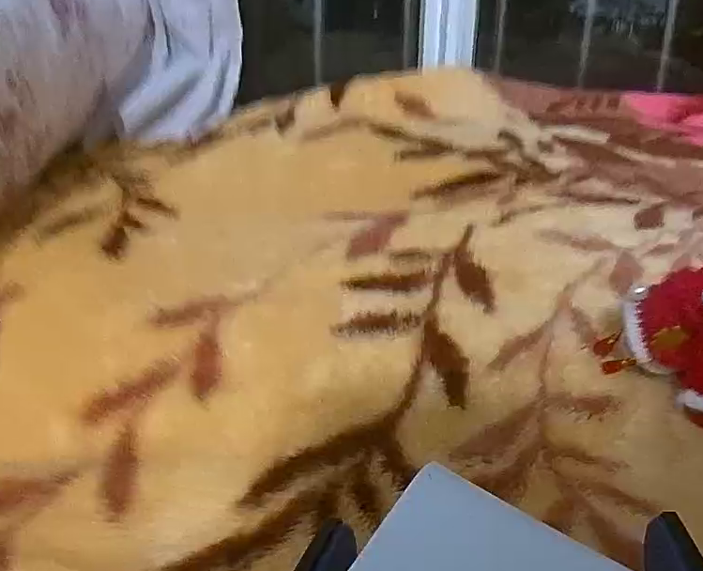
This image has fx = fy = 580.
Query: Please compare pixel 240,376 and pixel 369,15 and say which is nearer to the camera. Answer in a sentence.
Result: Weighing pixel 240,376 against pixel 369,15 for camera distance, the nearer is pixel 240,376.
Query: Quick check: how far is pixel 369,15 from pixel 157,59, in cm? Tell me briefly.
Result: As the crow flies, pixel 369,15 to pixel 157,59 is 25.7 cm.
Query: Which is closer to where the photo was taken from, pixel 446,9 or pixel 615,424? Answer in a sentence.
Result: In this photo, of pixel 446,9 and pixel 615,424, the one closer to the camera is pixel 615,424.
